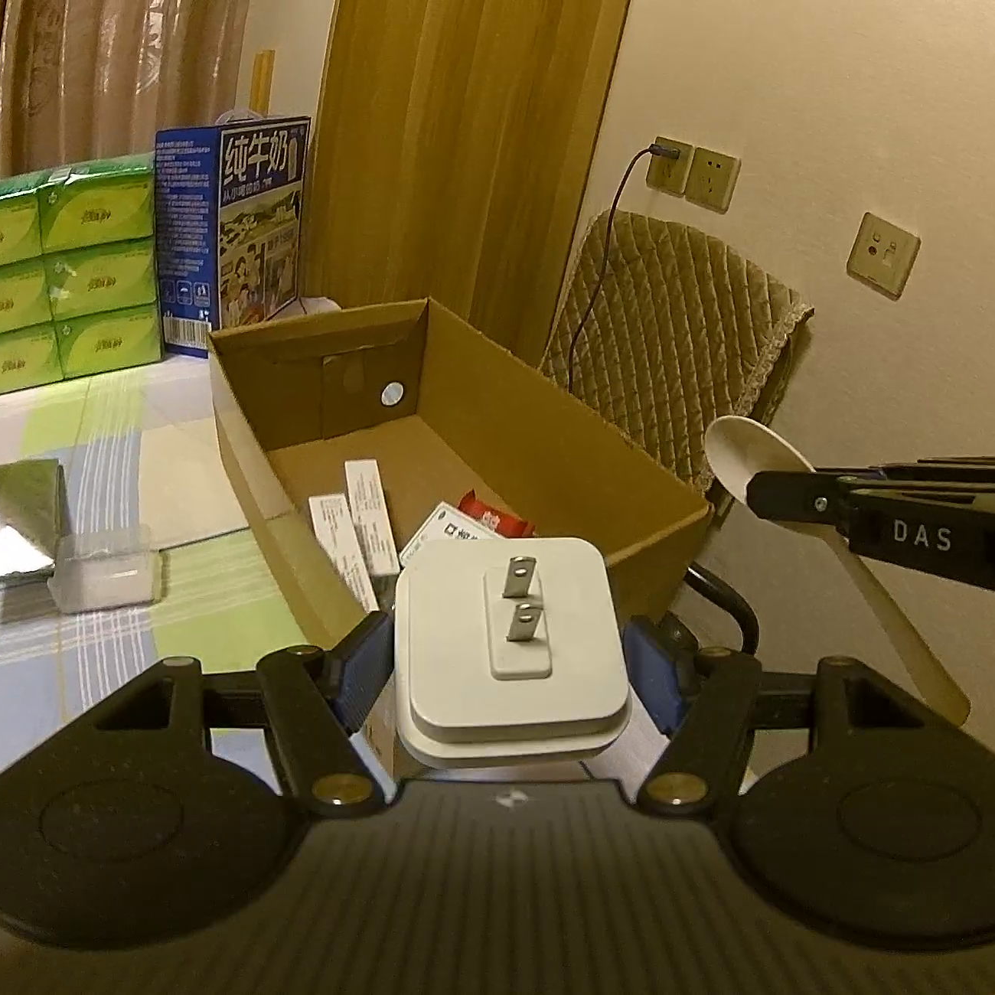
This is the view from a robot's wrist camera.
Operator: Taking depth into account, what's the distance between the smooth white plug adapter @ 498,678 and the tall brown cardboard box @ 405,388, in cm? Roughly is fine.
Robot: About 47 cm, straight-line.
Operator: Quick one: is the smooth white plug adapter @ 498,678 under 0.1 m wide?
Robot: Yep
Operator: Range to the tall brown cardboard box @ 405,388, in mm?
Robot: Roughly 559 mm from the viewpoint.
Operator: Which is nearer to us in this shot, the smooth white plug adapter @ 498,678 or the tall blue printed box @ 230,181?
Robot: The smooth white plug adapter, I think.
